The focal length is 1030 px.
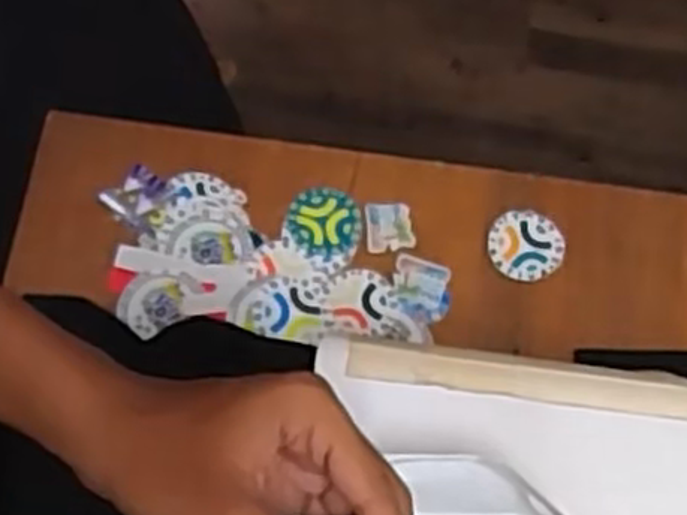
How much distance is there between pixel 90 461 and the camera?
382 millimetres

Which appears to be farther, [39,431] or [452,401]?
[452,401]

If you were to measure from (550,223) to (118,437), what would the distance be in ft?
1.614

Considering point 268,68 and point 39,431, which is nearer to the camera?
point 39,431

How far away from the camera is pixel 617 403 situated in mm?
581

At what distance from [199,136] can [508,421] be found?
360 millimetres

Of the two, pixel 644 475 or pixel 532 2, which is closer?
pixel 644 475

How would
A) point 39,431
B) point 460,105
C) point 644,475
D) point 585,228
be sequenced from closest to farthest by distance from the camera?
point 39,431, point 644,475, point 585,228, point 460,105

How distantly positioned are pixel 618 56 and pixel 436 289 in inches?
47.89

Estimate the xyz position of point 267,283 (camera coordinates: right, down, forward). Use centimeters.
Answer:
(-5.6, 1.9, 75.2)

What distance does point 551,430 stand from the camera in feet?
1.884

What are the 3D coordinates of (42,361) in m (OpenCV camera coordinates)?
(-0.115, 0.040, 0.393)

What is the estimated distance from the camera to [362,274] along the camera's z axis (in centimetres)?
76.9

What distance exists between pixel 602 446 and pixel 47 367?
318 mm

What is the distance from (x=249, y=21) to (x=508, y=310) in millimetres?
1184

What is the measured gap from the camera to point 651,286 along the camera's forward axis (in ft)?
2.593

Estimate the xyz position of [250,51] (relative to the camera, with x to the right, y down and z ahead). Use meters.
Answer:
(-0.164, -0.364, 1.809)

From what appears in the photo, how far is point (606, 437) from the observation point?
1.881ft

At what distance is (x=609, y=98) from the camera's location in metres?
1.805

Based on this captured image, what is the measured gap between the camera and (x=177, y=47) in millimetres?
1781

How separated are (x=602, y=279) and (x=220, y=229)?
0.292 meters

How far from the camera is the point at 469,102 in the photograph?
179.8cm

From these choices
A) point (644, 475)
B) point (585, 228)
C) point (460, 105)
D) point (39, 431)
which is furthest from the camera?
point (460, 105)
